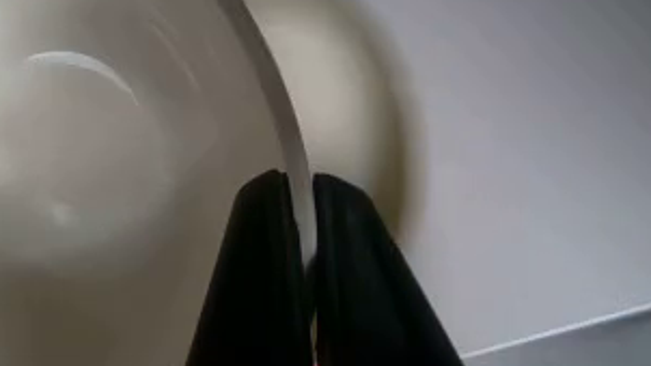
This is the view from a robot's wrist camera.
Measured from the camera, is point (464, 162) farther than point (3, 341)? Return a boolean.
True
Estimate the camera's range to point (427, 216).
Approximately 22.0 cm.
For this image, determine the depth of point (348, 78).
Approximately 23.2 cm.
